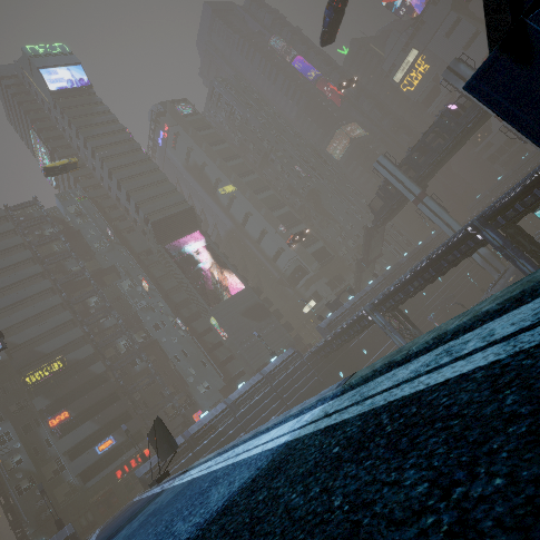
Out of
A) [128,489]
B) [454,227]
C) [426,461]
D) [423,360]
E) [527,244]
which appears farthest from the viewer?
[454,227]

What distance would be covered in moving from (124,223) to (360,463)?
6979cm

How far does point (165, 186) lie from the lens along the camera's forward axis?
65535mm

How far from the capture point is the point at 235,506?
8.68ft

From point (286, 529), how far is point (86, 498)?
168 feet

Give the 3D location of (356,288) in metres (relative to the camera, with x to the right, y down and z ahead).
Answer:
(16.54, 3.81, 71.28)

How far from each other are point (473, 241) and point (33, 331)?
2000 inches

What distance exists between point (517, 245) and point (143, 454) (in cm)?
3936

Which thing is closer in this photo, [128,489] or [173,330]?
[128,489]

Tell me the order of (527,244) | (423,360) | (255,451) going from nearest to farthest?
(423,360) → (255,451) → (527,244)

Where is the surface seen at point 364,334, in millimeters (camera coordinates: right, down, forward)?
(13379, 9412, 52704)

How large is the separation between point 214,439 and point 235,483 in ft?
124

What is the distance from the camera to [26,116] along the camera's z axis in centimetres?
7230

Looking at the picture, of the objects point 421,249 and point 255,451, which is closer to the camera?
point 255,451

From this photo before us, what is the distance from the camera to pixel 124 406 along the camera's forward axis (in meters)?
44.1

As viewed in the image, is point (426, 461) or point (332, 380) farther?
point (332, 380)

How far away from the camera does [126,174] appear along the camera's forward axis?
63748 millimetres

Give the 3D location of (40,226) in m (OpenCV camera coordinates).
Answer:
(-38.67, -7.27, 56.70)

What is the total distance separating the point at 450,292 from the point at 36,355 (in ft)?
214

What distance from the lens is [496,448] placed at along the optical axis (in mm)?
1094

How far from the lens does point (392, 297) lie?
3562 centimetres

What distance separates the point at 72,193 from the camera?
6264cm

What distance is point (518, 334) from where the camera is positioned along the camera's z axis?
176 cm
